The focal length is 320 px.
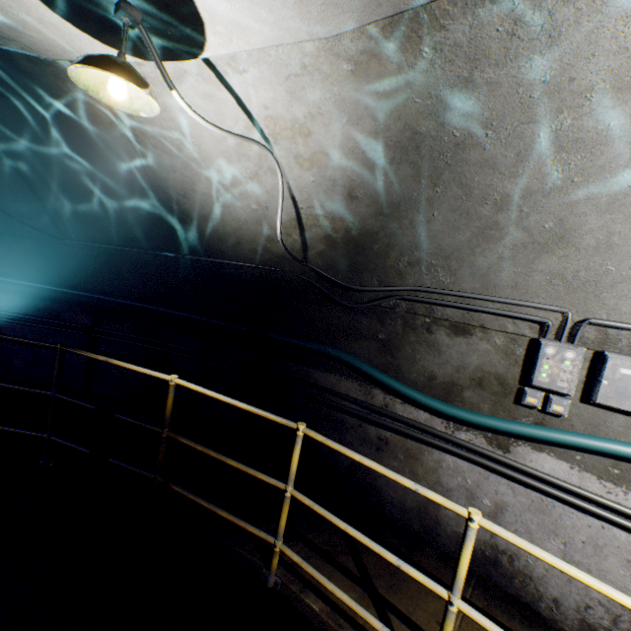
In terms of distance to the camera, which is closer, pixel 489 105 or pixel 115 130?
pixel 489 105

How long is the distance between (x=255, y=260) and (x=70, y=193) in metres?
2.55

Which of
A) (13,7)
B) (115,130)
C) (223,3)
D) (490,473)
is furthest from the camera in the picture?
(115,130)

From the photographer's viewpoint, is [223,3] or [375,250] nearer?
[223,3]

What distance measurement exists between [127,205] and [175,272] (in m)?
1.00

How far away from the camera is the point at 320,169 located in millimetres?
2945

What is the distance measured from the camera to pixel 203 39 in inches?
81.5

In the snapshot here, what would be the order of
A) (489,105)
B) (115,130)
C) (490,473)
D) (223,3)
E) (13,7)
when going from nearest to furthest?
(223,3), (489,105), (13,7), (490,473), (115,130)

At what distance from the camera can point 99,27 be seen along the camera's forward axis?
2143 mm

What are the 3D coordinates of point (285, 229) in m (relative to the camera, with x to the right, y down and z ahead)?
(-0.34, -0.98, 3.60)

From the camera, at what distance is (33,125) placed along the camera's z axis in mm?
3480

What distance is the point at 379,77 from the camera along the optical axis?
211cm

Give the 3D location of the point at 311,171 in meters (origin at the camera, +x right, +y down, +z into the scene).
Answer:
(-0.04, -1.38, 3.00)

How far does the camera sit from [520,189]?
2271 millimetres

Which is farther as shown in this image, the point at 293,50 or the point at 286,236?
the point at 286,236

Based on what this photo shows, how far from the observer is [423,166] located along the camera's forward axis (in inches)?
98.9

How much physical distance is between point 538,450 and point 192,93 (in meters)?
4.28

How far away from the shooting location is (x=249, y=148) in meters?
3.07

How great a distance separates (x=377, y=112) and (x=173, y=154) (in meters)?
2.29

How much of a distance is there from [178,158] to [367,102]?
2202 millimetres

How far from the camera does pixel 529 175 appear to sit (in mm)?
2180

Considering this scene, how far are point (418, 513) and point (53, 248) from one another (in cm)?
567

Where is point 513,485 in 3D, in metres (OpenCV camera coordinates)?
(1.76, 1.51, 2.80)
